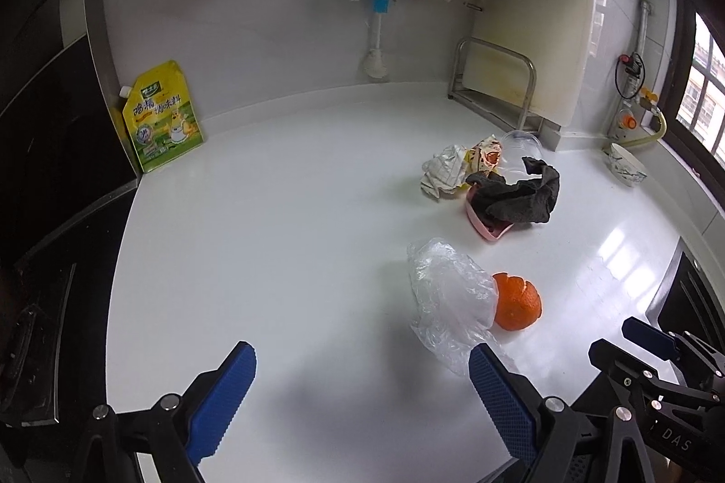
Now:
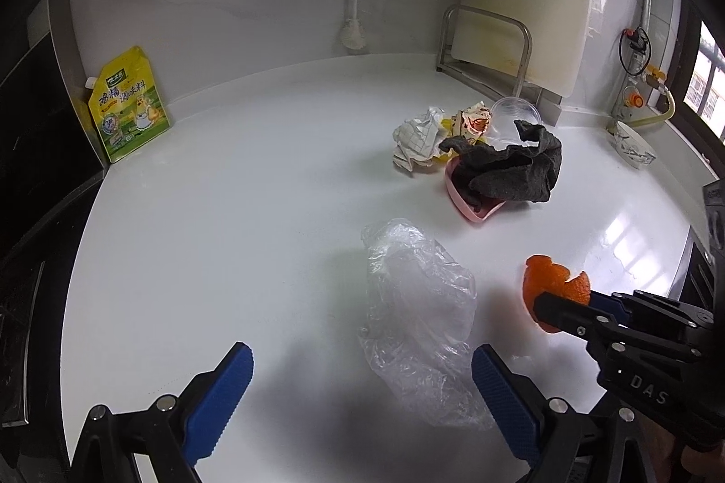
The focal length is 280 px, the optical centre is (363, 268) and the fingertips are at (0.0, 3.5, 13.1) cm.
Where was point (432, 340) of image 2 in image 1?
[467, 327]
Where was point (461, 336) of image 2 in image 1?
[487, 324]
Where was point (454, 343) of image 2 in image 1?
[483, 329]
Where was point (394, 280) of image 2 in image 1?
[438, 284]
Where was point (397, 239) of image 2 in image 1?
[437, 253]
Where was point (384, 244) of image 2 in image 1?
[427, 257]
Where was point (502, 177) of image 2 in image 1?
[512, 204]
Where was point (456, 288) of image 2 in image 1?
[485, 288]
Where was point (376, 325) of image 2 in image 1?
[426, 316]
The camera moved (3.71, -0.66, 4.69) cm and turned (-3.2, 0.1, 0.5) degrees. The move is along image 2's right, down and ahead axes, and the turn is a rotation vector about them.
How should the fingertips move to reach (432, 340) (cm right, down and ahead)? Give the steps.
Match in image 1: (467, 327)
Lens distortion: too large to triangulate
Estimated depth ≈ 13.9 cm
Right of the camera ≈ 3.6 cm
Down from the camera ≈ 3.7 cm
Offset = (right, down, depth) - fingertips = (3.6, 3.7, 13.9) - (0.0, 3.5, 13.1) = (3.6, 0.2, 0.8) cm
Between the fingers? maybe
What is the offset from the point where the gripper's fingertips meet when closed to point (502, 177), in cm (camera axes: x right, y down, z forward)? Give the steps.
Match in image 1: (512, 204)
Lens distortion: too large to triangulate
Estimated depth ≈ 18.7 cm
Right of the camera ≈ 10.6 cm
Down from the camera ≈ -7.0 cm
Offset = (right, down, depth) - fingertips = (10.6, -7.0, 18.7) - (0.0, 3.5, 13.1) = (10.6, -10.5, 5.6) cm
Between the fingers? no
